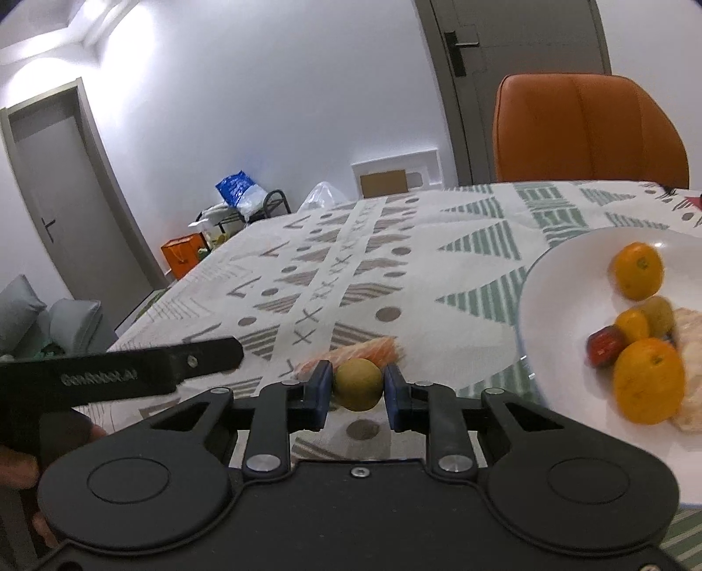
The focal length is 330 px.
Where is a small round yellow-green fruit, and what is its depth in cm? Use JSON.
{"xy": [358, 383], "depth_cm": 11.9}
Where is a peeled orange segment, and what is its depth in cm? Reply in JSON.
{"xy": [363, 348], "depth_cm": 19.6}
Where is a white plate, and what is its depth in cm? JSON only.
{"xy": [557, 307], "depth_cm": 16.6}
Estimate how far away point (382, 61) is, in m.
1.270
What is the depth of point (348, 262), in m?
0.322
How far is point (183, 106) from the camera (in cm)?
163.6
